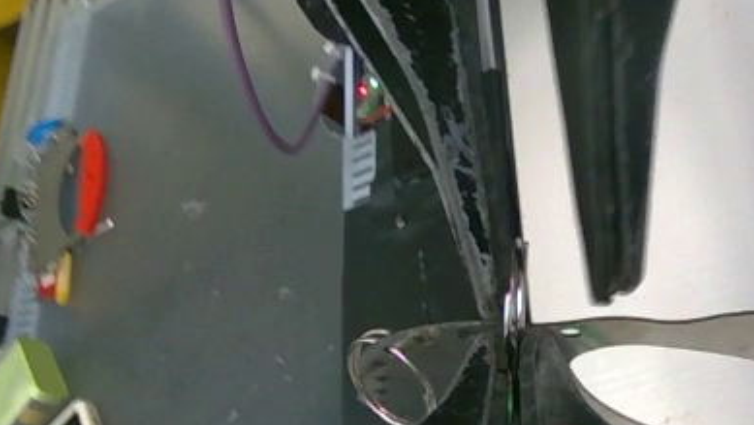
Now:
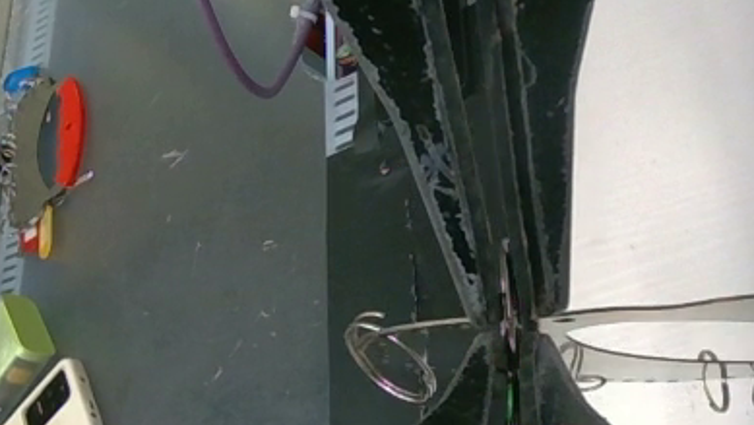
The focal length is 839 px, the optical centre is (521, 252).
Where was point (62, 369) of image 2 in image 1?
[76, 411]
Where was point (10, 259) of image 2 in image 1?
[26, 303]
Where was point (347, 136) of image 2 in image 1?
[365, 191]
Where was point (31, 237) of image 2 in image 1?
[49, 283]
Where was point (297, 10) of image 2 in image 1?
[318, 72]
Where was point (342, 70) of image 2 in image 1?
[360, 129]
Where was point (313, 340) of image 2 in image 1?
[326, 385]
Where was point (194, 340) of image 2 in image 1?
[209, 384]
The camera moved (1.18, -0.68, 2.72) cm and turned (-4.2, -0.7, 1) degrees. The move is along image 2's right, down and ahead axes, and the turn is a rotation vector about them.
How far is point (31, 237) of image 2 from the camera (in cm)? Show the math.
Same point in image 1: (49, 283)
Lens distortion: small
Without the rotation = (49, 283) rotated by (4.2, 0.7, -1) degrees = (63, 230)
Disparity in x = 63 - 31 = 32 px
Pixels from centre = 63 - 521 = -458 px
Depth = (focal length * move right - pixels from centre * move ahead) / disparity = (839 * 1.18 - (-458) * 2.72) / 32 = (990.02 - (-1245.76)) / 32 = 2235.78 / 32 = 69.9 cm
